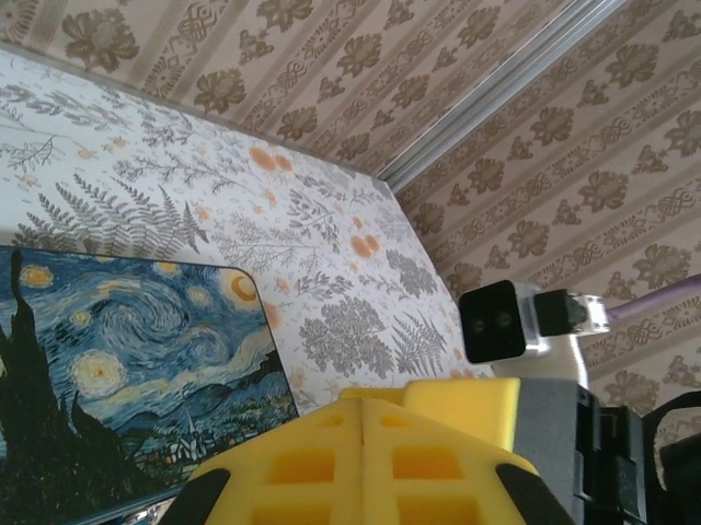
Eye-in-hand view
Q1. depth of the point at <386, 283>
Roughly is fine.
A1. 0.61 meters

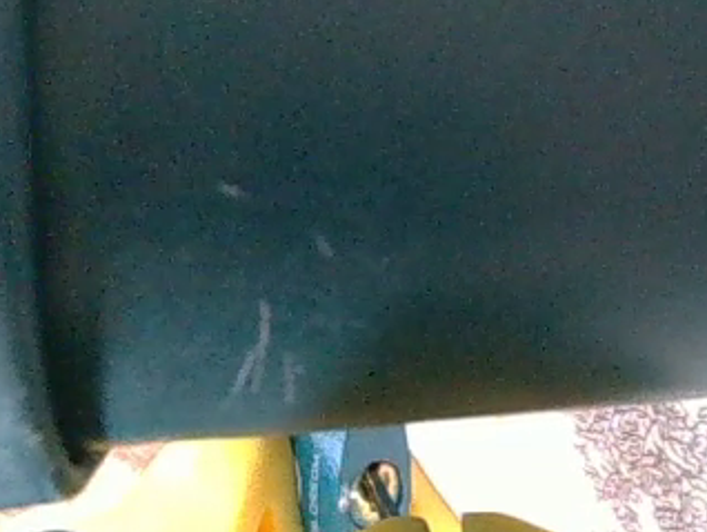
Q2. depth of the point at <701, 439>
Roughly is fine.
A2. 0.16 meters

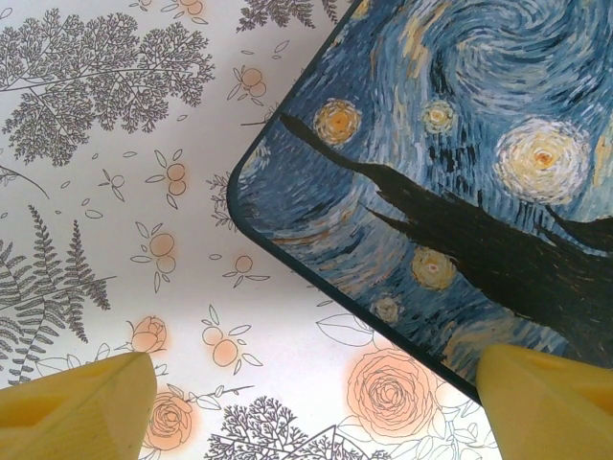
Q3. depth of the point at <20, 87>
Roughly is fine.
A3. 0.20 meters

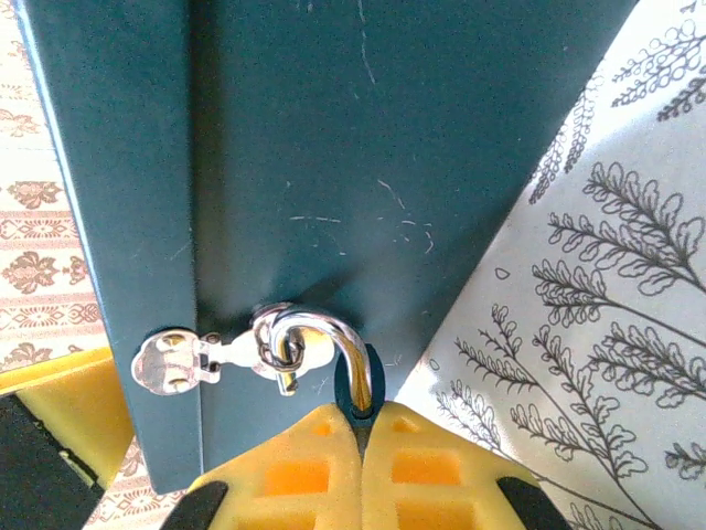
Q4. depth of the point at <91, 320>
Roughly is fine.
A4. 0.67 meters

